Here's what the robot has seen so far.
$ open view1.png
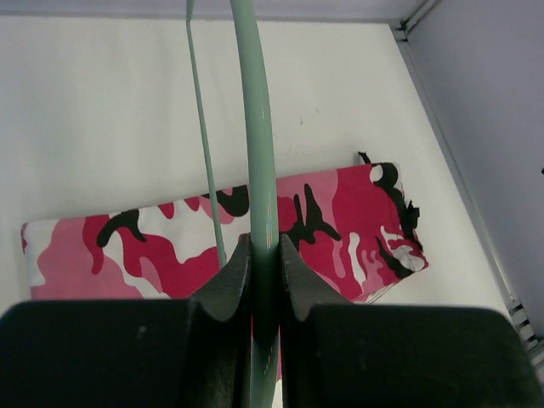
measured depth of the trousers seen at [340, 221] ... 49.0 cm.
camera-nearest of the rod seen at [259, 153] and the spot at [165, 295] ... The rod seen at [259, 153].
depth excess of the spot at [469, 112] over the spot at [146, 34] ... 19.4 cm.
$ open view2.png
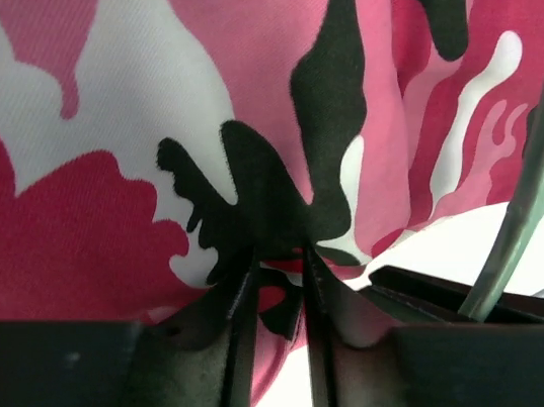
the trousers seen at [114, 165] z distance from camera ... 9.3 cm.
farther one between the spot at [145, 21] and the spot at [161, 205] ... The spot at [161, 205].
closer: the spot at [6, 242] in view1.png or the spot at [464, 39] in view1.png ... The spot at [6, 242] in view1.png.
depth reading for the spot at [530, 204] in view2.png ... 10.3 cm.
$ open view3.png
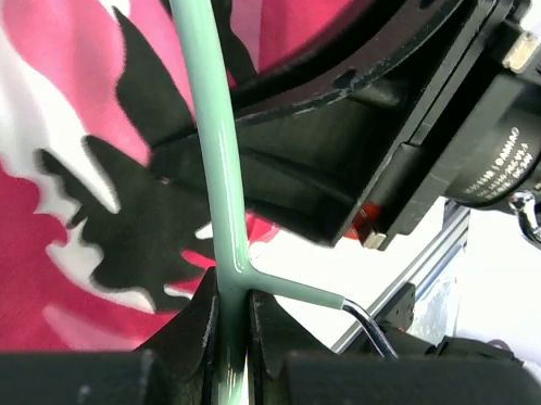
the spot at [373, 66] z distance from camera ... 14.2 cm.
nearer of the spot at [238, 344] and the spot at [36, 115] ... The spot at [238, 344].
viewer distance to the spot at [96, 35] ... 15.4 cm.
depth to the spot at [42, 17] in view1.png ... 45.6 cm.
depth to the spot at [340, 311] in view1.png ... 3.9 cm.
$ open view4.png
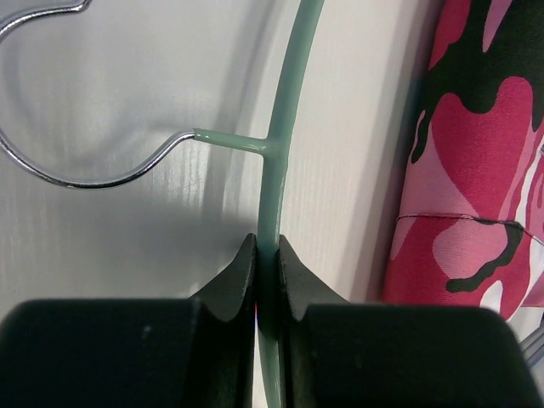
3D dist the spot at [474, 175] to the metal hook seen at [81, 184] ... 17.8 cm.
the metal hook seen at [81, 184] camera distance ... 10.6 cm.
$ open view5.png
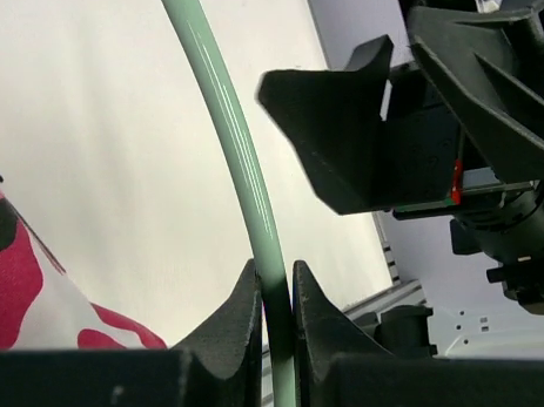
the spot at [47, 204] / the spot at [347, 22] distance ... 77.8 cm.
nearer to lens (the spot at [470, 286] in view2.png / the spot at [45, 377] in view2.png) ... The spot at [45, 377] in view2.png.
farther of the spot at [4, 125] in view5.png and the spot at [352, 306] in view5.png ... The spot at [352, 306] in view5.png.
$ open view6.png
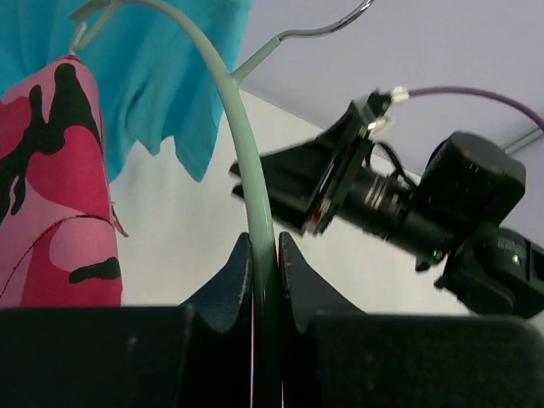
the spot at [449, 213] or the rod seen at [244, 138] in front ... The rod seen at [244, 138].
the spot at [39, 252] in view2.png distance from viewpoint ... 9.3 cm.
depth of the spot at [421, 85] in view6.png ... 84.3 cm.
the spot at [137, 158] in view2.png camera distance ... 9.5 cm.
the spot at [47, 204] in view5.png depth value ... 41.1 cm.
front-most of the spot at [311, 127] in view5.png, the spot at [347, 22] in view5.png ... The spot at [311, 127] in view5.png.
